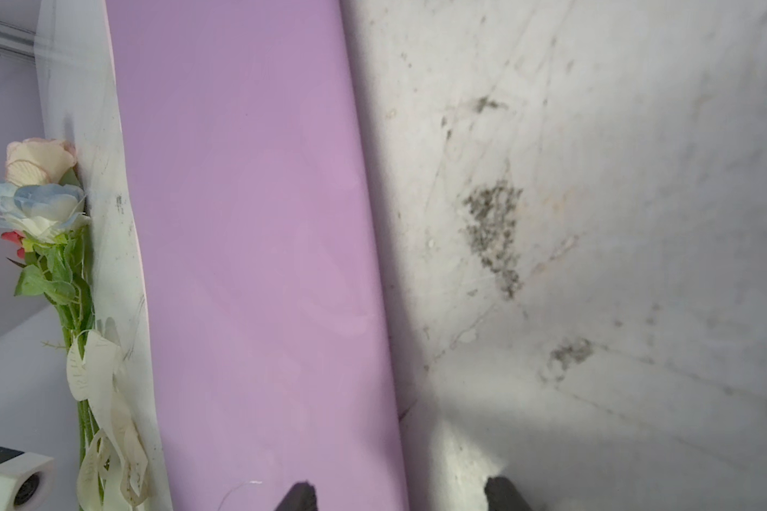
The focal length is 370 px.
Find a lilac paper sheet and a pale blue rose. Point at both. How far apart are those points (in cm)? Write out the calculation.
Lilac paper sheet: at (232, 69), depth ~ 15.0 cm
Pale blue rose: at (41, 211), depth ~ 36.8 cm
Offset in the image plane ~ 29.2 cm
Depth offset = 36.8 - 15.0 = 21.8 cm
Straight-line distance = sqrt(offset in the image plane**2 + depth offset**2) = sqrt(29.2**2 + 21.8**2) = 36.4 cm
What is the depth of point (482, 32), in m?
0.088
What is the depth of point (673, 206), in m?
0.068
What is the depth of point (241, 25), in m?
0.142
